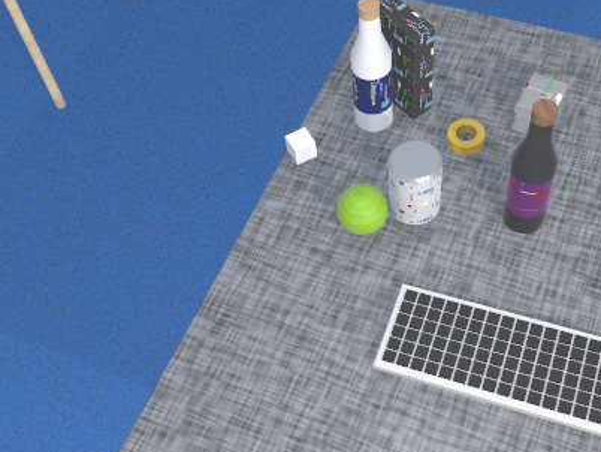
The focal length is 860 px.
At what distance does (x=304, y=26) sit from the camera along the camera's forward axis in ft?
8.692

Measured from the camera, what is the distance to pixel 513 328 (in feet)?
3.717

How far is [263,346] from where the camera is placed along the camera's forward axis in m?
1.172

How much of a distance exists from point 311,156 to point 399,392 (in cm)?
41.1

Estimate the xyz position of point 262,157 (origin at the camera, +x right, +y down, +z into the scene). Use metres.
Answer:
(-0.104, -0.186, 2.377)

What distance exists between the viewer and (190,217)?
2288 millimetres

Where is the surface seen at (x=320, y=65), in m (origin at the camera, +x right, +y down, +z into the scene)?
(0.059, -0.470, 2.551)

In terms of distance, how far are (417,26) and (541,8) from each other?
59.06 inches

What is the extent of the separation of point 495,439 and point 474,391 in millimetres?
64

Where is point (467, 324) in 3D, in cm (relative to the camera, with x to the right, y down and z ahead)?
(22.1, 13.0, 114.0)

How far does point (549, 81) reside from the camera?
1.308m

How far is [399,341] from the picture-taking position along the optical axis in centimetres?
113.6

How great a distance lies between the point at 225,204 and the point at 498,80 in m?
1.057

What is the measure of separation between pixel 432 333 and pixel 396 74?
41.9 centimetres

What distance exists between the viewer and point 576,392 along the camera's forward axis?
107.4 centimetres

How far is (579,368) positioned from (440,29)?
0.654m

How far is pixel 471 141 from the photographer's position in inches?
51.53

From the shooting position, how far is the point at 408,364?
111.9cm
